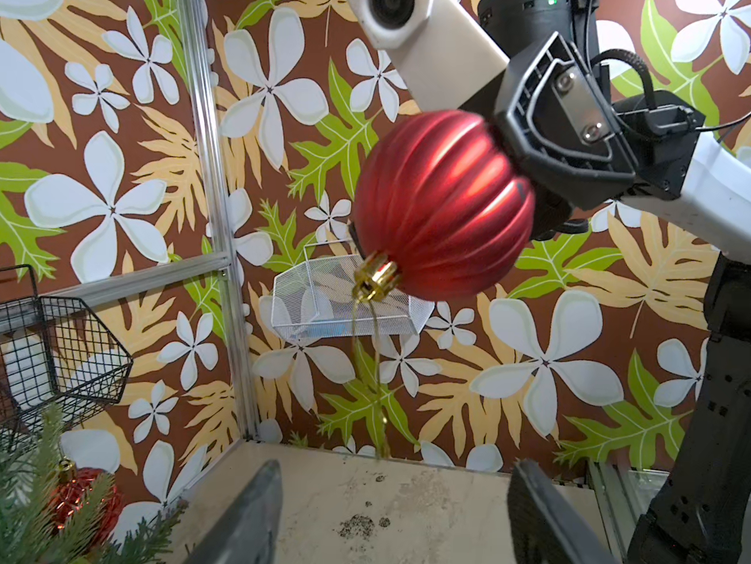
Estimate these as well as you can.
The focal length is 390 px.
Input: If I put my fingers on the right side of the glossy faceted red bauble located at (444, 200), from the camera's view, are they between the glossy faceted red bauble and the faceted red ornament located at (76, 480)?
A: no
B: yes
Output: A
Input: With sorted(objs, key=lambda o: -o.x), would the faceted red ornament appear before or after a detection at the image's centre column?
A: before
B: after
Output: B
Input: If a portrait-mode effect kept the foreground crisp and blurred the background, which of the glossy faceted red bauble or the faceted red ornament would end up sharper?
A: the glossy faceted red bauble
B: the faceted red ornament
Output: A
